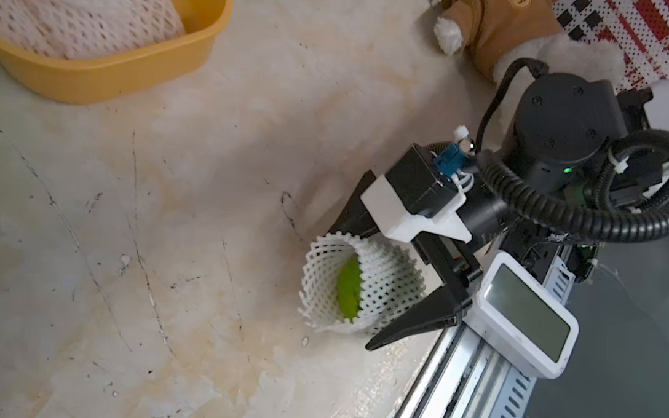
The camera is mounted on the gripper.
Roughly how far is the apple at (348, 291) from the spot at (495, 349) in the actual scene? Reply in plain English. Just about 19.9 centimeters.
How much depth separates the spot at (4, 235) from the spot at (435, 122)? Reply in plain English. About 16.8 centimeters further away.
Which has more distance from the camera: the spot at (47, 82) or the spot at (234, 127)? Reply in plain English. The spot at (234, 127) is more distant.
